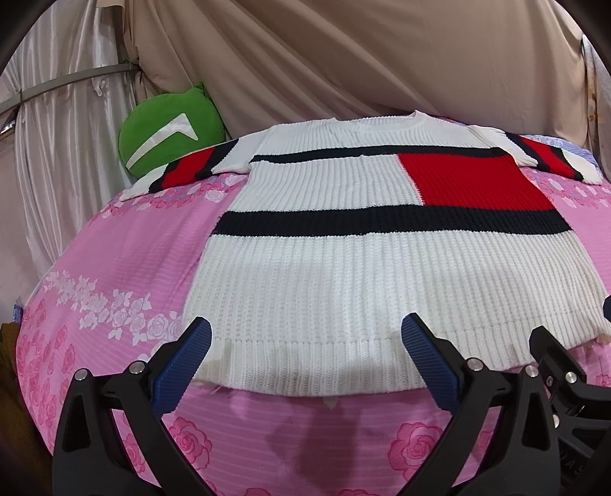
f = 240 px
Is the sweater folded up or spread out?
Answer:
Spread out flat
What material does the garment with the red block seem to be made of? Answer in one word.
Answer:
Knit
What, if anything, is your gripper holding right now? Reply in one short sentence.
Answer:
My gripper isn't holding anything.
Is the green cushion seen at 168,137 less than 40 cm from the camera? Return a boolean.
Answer:
false
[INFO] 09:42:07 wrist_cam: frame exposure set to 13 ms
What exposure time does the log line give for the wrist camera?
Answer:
13 ms
